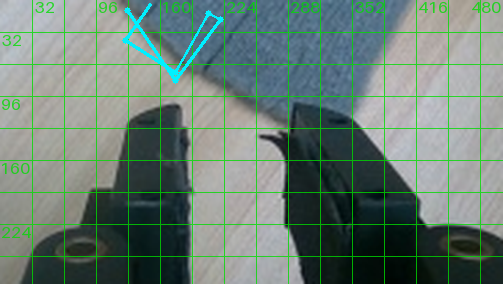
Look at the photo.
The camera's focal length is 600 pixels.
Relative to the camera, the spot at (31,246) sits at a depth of 164 mm.
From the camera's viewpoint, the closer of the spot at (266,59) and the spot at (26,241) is the spot at (26,241).
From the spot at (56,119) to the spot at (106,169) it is 21 mm.
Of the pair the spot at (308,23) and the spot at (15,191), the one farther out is the spot at (308,23).
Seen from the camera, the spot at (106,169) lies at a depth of 174 mm.
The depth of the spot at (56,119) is 173 mm.
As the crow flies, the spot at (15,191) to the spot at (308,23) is 105 mm.
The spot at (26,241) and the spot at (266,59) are 91 mm apart.
